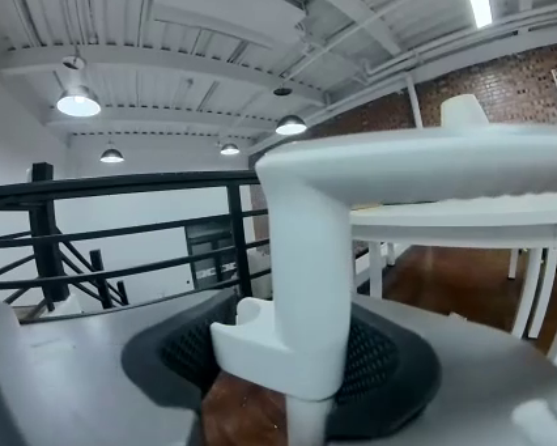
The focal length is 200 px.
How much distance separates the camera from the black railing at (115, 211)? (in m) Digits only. 4.51
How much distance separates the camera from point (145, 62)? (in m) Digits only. 1.79
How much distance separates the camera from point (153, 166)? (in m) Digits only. 5.01
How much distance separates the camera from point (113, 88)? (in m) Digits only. 2.41
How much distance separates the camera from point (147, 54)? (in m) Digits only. 1.77
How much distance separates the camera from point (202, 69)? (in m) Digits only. 2.23
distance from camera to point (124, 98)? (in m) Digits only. 2.84
